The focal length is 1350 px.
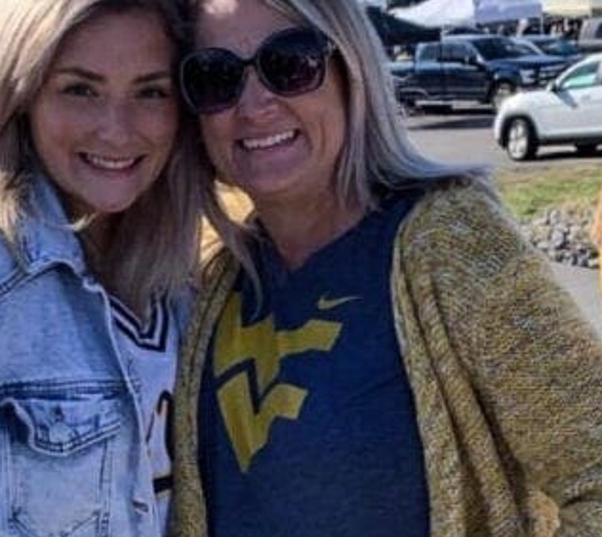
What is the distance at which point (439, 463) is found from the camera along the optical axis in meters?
1.66

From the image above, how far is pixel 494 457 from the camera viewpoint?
1689mm

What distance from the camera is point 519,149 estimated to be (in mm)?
22703

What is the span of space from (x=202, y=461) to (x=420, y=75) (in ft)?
99.8

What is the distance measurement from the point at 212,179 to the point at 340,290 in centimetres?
37

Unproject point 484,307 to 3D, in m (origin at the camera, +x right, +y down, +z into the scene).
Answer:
(0.22, 0.05, 1.65)

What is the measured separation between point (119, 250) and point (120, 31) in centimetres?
32

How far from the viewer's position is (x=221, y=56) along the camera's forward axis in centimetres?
184

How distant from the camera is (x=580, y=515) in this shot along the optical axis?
164 centimetres

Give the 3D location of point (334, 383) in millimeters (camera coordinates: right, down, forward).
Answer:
(42, 145, 1703)

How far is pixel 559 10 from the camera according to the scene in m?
42.5

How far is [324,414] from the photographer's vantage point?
169 centimetres

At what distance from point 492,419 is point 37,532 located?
580 mm

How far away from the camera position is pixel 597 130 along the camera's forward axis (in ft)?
71.6

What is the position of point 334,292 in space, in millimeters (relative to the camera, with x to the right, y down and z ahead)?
(43, 31, 1777)

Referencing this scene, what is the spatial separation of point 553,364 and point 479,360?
0.09 metres

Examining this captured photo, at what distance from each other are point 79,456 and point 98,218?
1.33 feet

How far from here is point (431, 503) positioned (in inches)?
66.1
